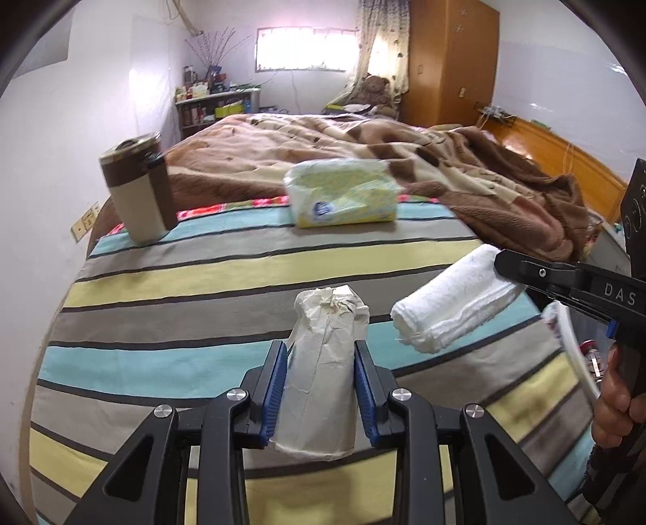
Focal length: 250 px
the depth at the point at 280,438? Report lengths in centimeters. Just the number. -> 9
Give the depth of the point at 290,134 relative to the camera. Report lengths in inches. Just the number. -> 34
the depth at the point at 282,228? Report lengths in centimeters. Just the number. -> 29
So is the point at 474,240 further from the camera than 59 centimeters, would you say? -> No.
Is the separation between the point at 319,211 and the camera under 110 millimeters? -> No.
